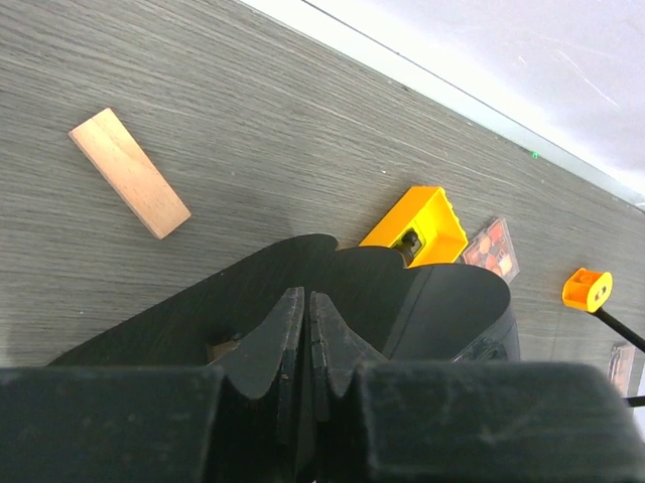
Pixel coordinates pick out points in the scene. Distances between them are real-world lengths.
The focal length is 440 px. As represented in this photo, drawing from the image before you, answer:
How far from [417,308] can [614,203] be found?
0.555 meters

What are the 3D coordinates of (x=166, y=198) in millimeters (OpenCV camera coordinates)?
(-92, -25, 254)

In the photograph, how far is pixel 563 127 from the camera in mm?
477

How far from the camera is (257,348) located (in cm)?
9.0

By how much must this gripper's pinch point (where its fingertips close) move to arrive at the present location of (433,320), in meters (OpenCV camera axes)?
(0.054, 0.015, 0.039)

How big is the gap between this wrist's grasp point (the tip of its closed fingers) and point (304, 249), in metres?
0.176

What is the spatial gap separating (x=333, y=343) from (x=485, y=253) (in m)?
0.390

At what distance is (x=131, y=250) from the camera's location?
0.260 meters

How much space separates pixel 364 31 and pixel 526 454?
1.170 feet

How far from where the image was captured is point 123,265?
10.16 inches

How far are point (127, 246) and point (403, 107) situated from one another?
0.245 m

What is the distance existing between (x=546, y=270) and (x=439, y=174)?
0.753 feet

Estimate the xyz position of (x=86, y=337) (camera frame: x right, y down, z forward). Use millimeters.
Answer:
(-139, 57, 251)

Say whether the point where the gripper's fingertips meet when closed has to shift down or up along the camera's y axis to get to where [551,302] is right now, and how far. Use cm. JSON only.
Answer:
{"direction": "down", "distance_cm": 5.8}

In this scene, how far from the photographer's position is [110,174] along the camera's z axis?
0.776 ft

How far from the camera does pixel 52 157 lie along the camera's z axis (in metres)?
0.230

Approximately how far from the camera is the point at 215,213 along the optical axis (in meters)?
0.287

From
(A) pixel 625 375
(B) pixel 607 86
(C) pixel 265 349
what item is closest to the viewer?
(C) pixel 265 349

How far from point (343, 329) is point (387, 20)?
0.295 metres

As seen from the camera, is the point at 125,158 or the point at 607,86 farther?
the point at 607,86

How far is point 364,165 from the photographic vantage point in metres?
0.352

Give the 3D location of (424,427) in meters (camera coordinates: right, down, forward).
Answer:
(0.007, 0.013, 0.031)

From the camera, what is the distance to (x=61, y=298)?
24.1 cm

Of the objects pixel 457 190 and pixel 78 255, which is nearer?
pixel 78 255

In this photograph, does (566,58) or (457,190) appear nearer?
(566,58)

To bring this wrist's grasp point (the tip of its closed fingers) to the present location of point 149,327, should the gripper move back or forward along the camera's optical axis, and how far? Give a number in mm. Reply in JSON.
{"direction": "forward", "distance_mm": 119}

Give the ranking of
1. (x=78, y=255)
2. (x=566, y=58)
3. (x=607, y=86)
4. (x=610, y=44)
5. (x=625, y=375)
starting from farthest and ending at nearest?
(x=625, y=375) → (x=607, y=86) → (x=566, y=58) → (x=610, y=44) → (x=78, y=255)
